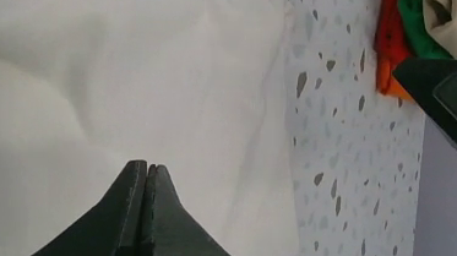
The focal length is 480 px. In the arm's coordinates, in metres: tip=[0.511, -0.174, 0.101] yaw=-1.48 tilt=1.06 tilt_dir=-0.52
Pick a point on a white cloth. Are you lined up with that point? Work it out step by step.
White cloth: pixel (44, 67)
Going straight down, the gripper lands at: (34, 147)
Error right in the image ≈ 0.002 m
Error up in the image ≈ 0.032 m
Image right, in the arm's axes = (cos(yaw), sin(yaw)) = (cos(-1.48), sin(-1.48)) = (0.091, -0.996)
Image up, in the arm's axes = (-sin(yaw), cos(yaw)) = (0.996, 0.091)
Move = error right · image right + error up · image up = 0.002 · (0.091, -0.996) + 0.032 · (0.996, 0.091) = (0.032, 0.001) m
Target = tip + move = (0.511, -0.174) + (0.032, 0.001) = (0.543, -0.173) m
Distance to move = √(0.032² + 0.001²) = 0.032 m
Lined up (within 0.02 m)? 0.032 ≥ 0.02, so no
